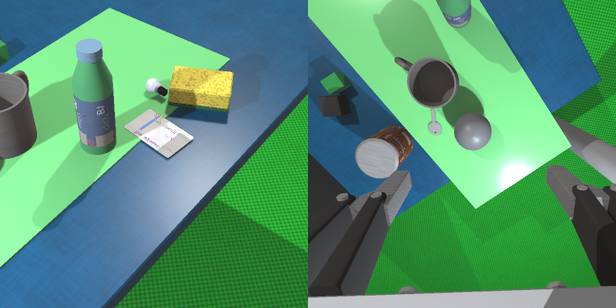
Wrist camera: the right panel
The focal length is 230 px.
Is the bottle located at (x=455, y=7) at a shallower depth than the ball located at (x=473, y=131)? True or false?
True.
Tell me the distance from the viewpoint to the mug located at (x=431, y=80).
464 millimetres.
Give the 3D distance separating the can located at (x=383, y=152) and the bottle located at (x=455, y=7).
244 millimetres.
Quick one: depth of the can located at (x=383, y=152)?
404 millimetres.
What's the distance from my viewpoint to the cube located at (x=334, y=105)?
461 millimetres.
